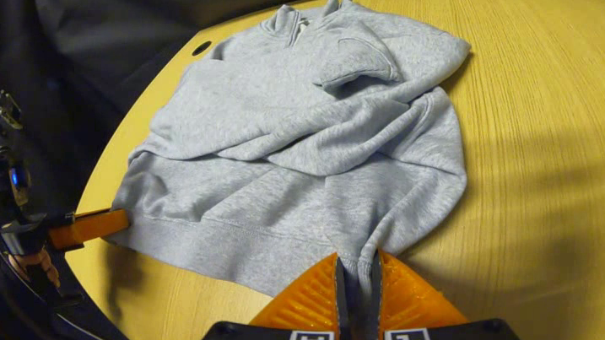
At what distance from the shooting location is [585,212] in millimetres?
110

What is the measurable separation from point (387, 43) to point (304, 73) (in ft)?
0.32

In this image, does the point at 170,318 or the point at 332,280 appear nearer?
the point at 332,280

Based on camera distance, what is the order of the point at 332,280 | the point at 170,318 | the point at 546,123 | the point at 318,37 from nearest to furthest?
the point at 332,280 → the point at 546,123 → the point at 170,318 → the point at 318,37

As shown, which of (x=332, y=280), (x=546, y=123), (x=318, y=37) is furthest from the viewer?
(x=318, y=37)

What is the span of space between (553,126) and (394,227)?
16.9cm

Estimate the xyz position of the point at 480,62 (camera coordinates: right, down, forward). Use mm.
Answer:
(180, -125, 215)

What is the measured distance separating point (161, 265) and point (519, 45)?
18.90 inches

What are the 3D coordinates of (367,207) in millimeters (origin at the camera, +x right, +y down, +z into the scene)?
(41, 28, 170)

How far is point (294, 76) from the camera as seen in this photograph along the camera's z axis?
0.922 ft

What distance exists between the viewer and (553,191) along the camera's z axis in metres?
0.13

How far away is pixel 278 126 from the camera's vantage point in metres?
0.23

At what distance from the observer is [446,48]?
204mm

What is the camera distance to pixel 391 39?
240 mm

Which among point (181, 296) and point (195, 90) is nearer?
point (181, 296)

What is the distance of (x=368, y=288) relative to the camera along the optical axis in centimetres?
12.5

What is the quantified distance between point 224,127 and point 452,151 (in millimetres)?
209

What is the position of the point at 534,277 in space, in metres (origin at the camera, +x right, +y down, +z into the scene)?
(0.141, 0.086, 0.114)

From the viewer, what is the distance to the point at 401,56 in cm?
22.2

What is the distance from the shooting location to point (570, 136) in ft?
0.45

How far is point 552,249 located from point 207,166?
30.9 centimetres

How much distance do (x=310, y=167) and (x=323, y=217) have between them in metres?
0.05

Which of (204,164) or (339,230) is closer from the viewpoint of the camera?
(339,230)
